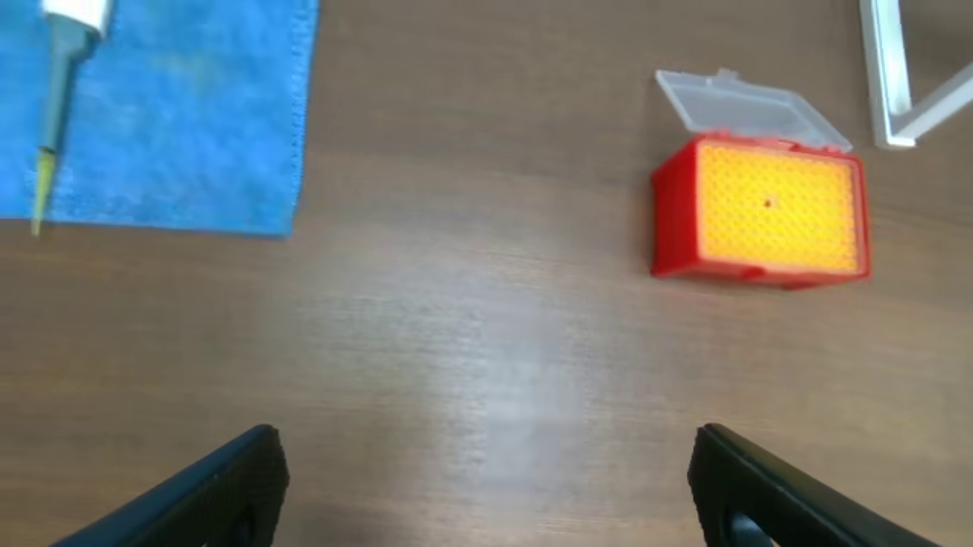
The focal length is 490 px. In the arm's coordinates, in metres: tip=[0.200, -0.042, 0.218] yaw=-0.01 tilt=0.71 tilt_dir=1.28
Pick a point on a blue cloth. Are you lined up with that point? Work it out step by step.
Blue cloth: at (184, 151)
Spot straight below the gripper: (412, 402)
Error right in the image ≈ -0.156 m
Error up in the image ≈ 0.152 m
Image right, in the arm's axes = (cos(yaw), sin(yaw)) = (cos(-0.01), sin(-0.01)) = (1.000, -0.010)
Image up, in the arm's axes = (-sin(yaw), cos(yaw)) = (0.010, 1.000)
Move = error right × image right + error up × image up = -0.156 × (1.000, -0.010) + 0.152 × (0.010, 1.000) = (-0.154, 0.154) m
Goal = tip + move = (0.200, -0.042) + (-0.154, 0.154) = (0.046, 0.112) m
Distance to move = √((-0.154)² + 0.154²) = 0.218 m
Lined up (within 0.02 m)? 0.218 ≥ 0.02, so no
